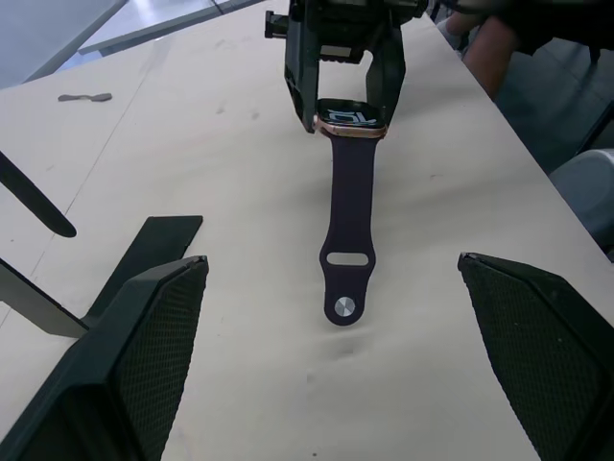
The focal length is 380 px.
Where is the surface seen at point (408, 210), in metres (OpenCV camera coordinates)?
(0.071, -0.013, 0.257)

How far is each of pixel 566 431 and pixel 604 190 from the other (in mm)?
316

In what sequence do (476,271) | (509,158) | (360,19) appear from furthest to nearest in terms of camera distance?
(509,158), (360,19), (476,271)

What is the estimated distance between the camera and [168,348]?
75 mm

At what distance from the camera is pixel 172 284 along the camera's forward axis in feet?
0.257

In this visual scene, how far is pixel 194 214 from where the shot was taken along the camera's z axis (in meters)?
0.332

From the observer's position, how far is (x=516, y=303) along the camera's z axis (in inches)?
3.07

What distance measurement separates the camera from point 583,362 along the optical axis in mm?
60

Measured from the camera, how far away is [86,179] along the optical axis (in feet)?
1.440

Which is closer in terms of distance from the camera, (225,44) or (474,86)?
(474,86)

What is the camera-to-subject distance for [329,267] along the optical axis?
0.611 ft

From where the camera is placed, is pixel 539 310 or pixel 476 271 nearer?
pixel 539 310

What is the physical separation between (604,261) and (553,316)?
0.574ft

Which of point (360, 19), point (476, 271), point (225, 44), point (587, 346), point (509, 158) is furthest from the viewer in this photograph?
point (225, 44)

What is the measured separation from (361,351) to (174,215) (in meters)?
0.220

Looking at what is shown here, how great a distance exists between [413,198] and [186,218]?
0.625 feet

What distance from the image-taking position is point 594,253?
20.3 cm

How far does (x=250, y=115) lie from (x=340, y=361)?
0.306m

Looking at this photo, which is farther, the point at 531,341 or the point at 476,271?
the point at 476,271

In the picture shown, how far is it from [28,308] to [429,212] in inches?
9.52

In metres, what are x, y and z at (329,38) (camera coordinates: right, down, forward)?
(0.015, -0.114, 0.222)

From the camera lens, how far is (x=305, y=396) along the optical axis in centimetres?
19.2

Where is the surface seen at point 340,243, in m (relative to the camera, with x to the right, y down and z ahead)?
(0.017, 0.007, 0.185)
